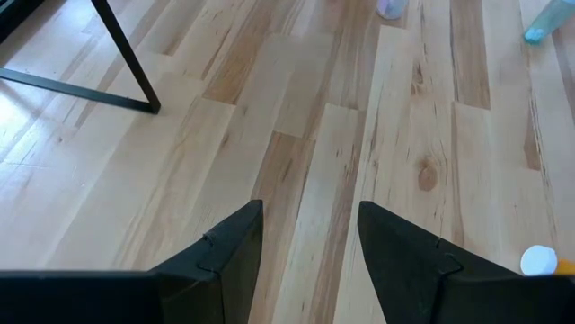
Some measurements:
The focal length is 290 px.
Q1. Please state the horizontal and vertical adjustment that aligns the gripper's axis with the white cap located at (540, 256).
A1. right 187 millimetres / down 90 millimetres

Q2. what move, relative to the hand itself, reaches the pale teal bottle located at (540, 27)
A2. right 293 millimetres / up 92 millimetres / forward 290 millimetres

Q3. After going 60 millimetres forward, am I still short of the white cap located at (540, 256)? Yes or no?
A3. yes

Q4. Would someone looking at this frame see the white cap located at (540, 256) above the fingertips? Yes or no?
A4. no

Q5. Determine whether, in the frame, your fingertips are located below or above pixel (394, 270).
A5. above

